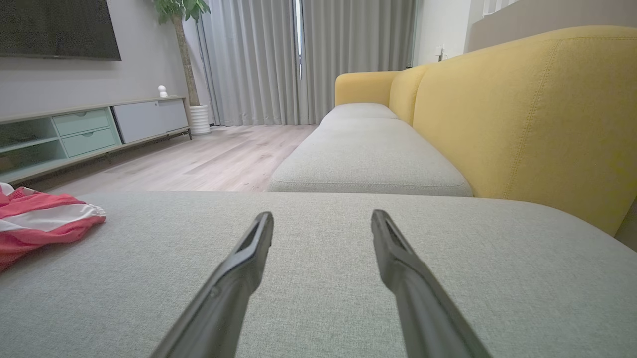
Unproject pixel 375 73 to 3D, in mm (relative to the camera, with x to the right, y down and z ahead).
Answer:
(606, -1340, 2611)

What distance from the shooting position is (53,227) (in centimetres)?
31.7

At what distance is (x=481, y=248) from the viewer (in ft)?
0.985

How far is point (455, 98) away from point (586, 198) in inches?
19.46

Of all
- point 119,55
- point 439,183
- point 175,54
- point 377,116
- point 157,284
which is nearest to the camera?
point 157,284

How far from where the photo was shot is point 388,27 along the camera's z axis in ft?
10.163

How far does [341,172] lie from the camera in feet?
2.195

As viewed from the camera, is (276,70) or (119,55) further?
(276,70)

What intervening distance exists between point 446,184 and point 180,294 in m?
0.610

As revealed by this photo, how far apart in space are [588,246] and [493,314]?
22.7 centimetres

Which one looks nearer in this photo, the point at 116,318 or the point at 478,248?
the point at 116,318

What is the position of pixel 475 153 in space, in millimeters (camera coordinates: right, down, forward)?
(427, -124, 665)

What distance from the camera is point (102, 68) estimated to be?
7.157 feet

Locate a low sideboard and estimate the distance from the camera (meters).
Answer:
[90,130], 1.811 meters

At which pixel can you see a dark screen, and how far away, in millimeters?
(55, 27), 1694 millimeters

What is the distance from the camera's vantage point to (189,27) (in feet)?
10.721

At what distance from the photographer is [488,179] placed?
0.602m

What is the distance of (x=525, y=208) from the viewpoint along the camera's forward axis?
16.66 inches

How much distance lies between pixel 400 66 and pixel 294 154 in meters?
3.119
